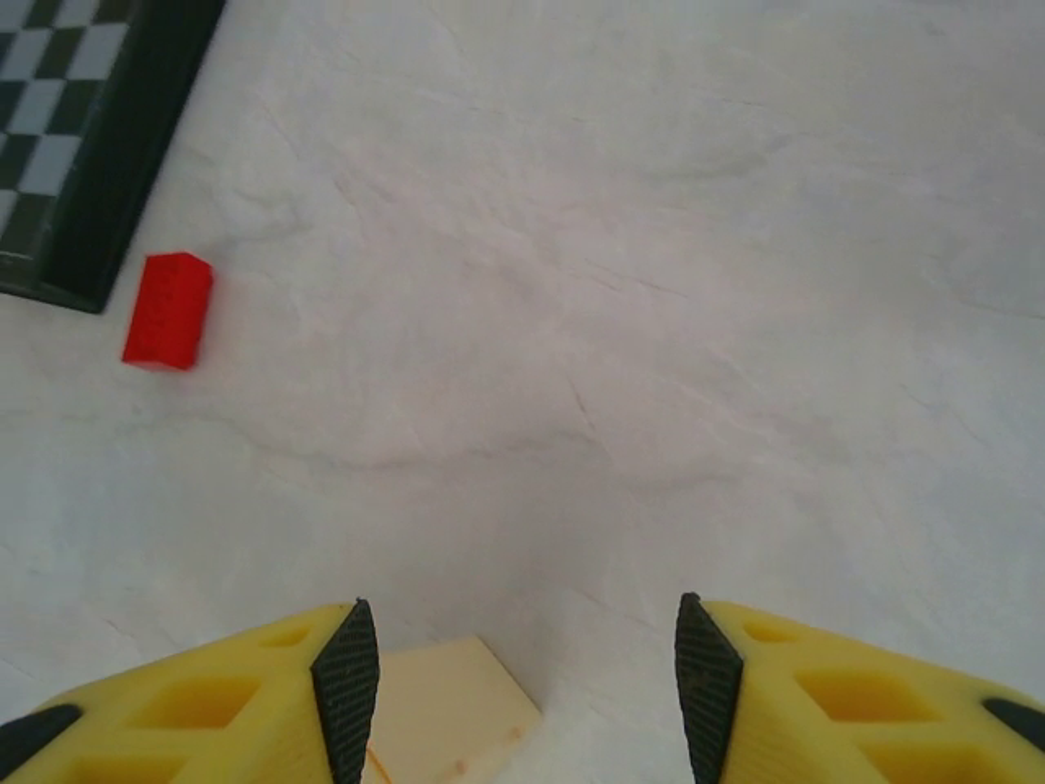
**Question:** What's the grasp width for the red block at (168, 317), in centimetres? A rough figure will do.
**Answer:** Approx. 4 centimetres

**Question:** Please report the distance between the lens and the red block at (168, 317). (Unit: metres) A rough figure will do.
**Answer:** Approx. 0.34 metres

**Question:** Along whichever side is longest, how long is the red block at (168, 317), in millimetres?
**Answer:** Approx. 64 millimetres

